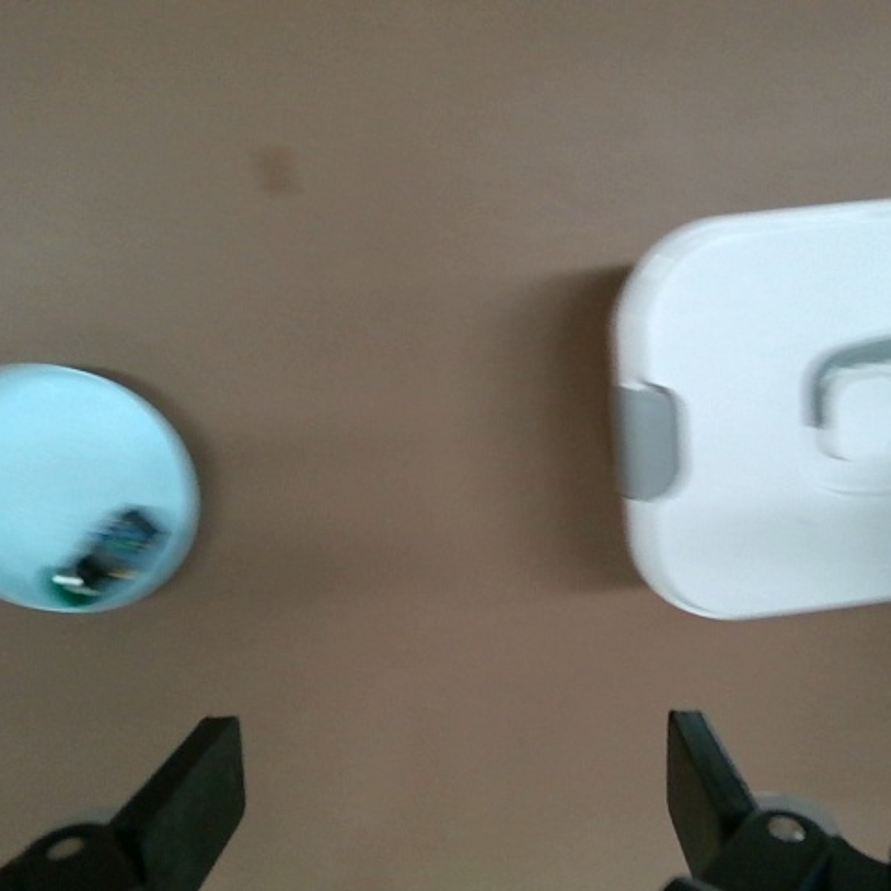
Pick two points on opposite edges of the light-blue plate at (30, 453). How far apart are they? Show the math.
Real size ~ 18.2 cm
Opposite edges: (42, 607), (66, 367)
Apparent size = sqrt((66 - 42)**2 + (607 - 367)**2) = 241 px
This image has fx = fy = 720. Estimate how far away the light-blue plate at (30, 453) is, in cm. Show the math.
Depth = focal length * real size / apparent size = 720 * 18.2 / 241 = 54.4 cm
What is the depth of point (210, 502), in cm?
54.7
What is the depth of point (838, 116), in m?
0.523
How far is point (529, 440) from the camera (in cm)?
55.8
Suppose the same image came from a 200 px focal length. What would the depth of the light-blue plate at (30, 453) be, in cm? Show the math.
Depth = focal length * real size / apparent size = 200 * 18.2 / 241 = 15.1 cm
